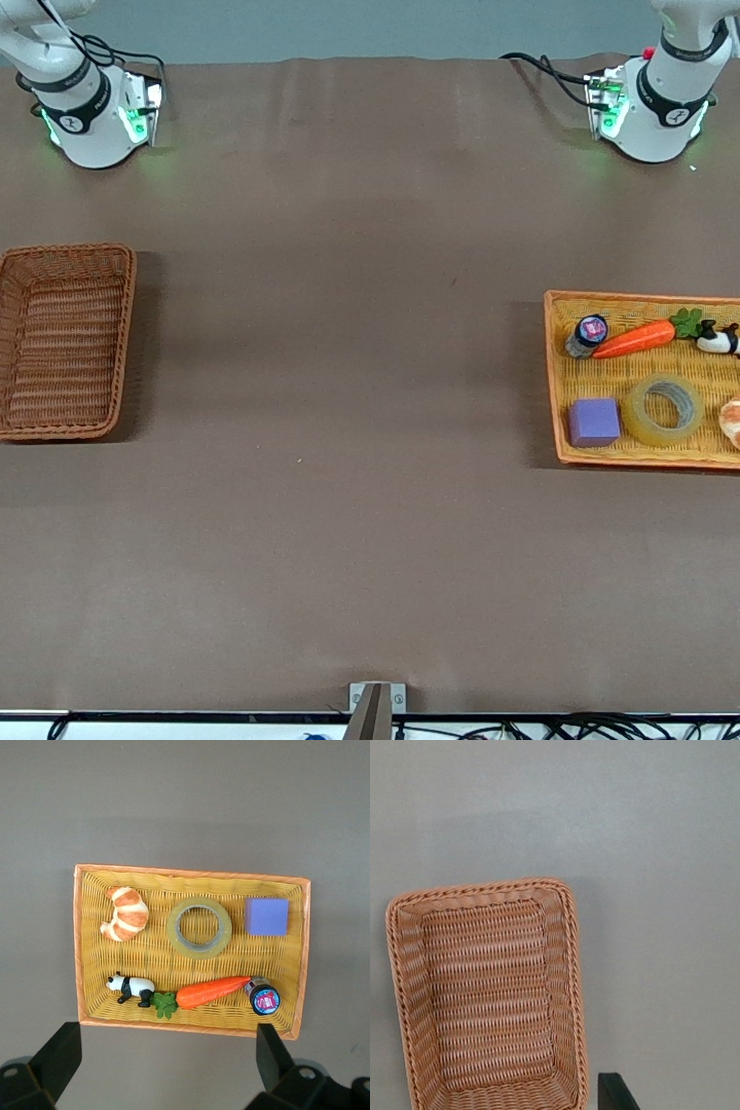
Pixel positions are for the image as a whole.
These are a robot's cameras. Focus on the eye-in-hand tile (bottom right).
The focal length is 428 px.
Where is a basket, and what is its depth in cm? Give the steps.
Pixel: (489, 1008)
Edges: (399, 1017), (581, 996)
Size in pixels = sqrt((581 - 399)**2 + (1017 - 996)**2) = 183 px
Real size ~ 24.2 cm
Distance from the camera = focal length * real size / size in pixels = 428 * 24.2 / 183 = 56.6 cm
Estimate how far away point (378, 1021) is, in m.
0.622
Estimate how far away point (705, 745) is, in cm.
57.7
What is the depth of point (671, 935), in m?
0.613
